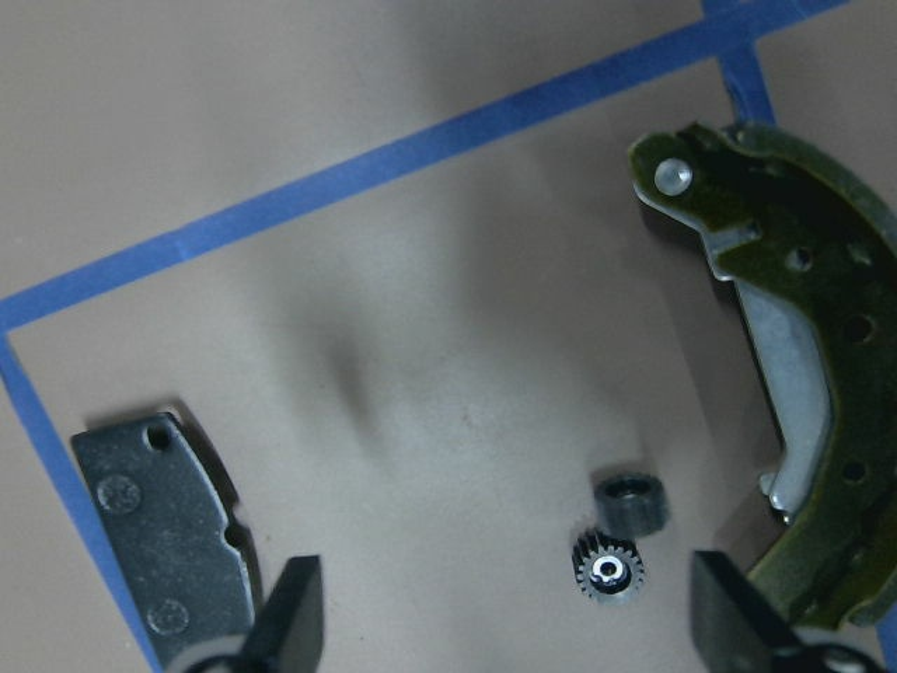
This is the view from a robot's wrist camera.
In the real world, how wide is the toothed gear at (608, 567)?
2 cm
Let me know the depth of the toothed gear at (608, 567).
21 cm
